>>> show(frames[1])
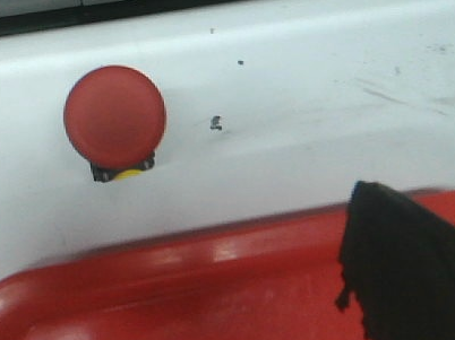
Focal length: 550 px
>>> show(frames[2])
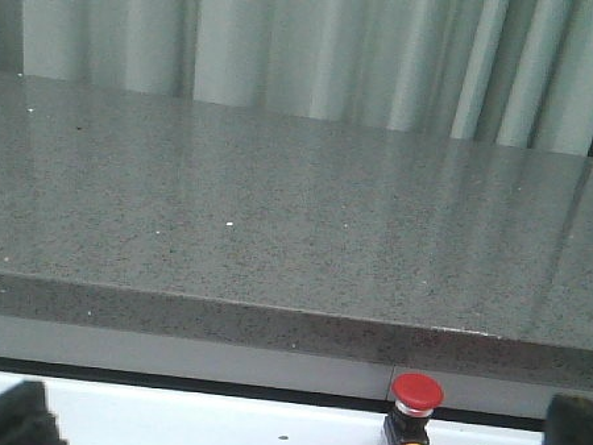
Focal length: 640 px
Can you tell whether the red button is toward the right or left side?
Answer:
right
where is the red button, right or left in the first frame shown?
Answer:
left
